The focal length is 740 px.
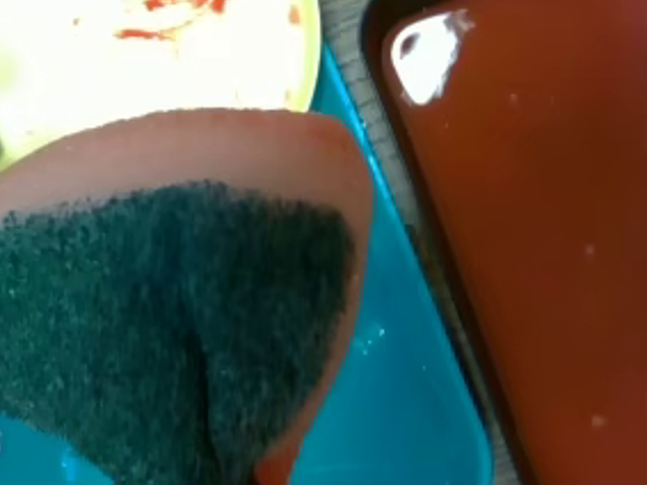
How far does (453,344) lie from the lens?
1.150 ft

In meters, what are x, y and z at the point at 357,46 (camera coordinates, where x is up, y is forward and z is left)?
(0.091, 0.350, -0.014)

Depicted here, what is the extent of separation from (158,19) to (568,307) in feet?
0.744

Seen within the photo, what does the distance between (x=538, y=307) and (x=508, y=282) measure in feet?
0.053

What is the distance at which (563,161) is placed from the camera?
344 millimetres

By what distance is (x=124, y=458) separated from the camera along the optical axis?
2.92 inches

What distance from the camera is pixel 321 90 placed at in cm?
34.9

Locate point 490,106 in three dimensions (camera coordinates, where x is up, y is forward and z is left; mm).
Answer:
(60, 346, -72)

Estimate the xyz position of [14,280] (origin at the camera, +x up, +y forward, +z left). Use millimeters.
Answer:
(-4, 76, 33)

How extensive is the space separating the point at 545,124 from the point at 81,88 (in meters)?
0.217

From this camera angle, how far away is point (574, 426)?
13.64 inches

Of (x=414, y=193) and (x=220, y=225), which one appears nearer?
(x=220, y=225)

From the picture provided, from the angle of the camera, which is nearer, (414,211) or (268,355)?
(268,355)

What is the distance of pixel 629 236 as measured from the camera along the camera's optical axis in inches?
13.48

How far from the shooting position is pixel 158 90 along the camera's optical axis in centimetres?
35.2

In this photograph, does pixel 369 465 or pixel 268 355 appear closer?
pixel 268 355

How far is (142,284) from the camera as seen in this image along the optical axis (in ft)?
0.244

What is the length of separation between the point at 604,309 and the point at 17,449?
29.3 cm

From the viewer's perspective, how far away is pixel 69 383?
7.5 centimetres

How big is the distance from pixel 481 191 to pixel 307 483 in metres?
0.158
